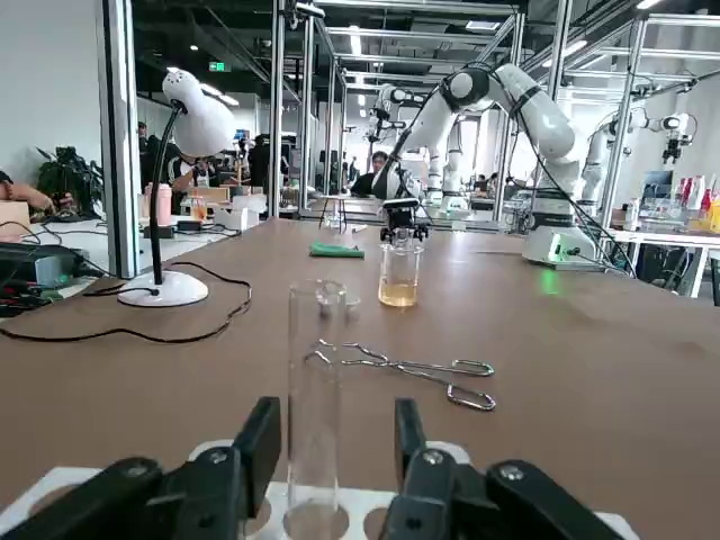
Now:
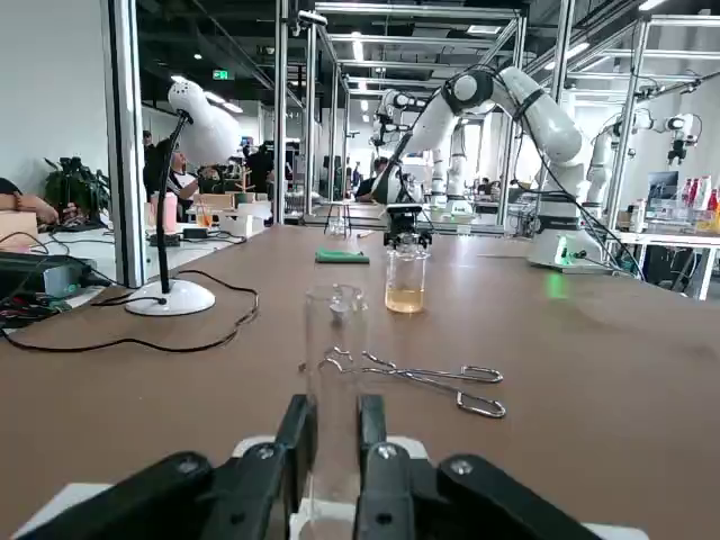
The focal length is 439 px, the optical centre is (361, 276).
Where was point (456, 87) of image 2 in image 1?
[452, 83]
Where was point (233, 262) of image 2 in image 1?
[227, 255]
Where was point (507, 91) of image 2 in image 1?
[503, 88]
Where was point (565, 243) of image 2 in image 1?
[559, 240]
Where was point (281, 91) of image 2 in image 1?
[278, 84]
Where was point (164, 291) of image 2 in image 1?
[157, 283]
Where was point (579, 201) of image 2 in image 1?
[574, 199]
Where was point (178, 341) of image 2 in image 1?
[170, 332]
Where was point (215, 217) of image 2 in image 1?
[210, 210]
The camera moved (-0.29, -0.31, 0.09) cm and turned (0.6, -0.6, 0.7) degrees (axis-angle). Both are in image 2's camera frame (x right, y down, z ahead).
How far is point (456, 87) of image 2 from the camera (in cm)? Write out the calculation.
Match in image 1: (452, 83)
Lens distortion: small
Without the rotation = (452, 83) rotated by (-0.6, 0.6, -0.7) degrees = (454, 87)
Shift in x = 454 - 456 = -2 px, too small to triangulate
Depth by eye ≈ 131.2 cm
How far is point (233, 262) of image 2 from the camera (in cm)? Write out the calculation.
Match in image 1: (227, 255)
Lens distortion: small
Without the rotation = (227, 255) rotated by (-0.6, 0.6, -0.7) degrees = (232, 261)
Shift in x = 232 - 233 = -1 px, too small to triangulate
Depth by eye ≈ 111.5 cm
